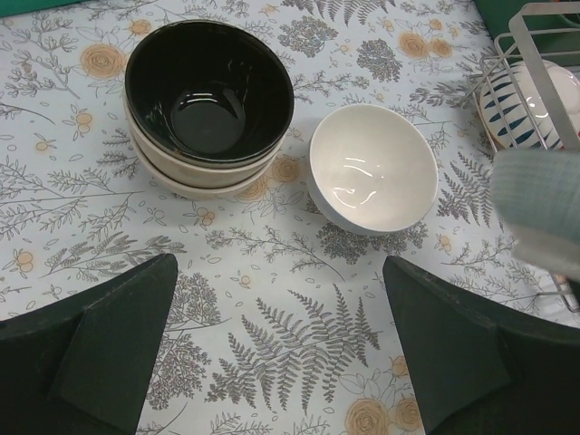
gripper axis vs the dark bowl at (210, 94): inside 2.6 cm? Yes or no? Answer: No
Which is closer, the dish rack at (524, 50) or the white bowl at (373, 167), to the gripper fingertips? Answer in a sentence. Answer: Between the dish rack and the white bowl at (373, 167), the end effector is closest to the white bowl.
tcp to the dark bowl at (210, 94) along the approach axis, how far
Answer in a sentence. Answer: The fingertips would come level with the dark bowl at (210, 94) after a forward move of 17.3 cm.
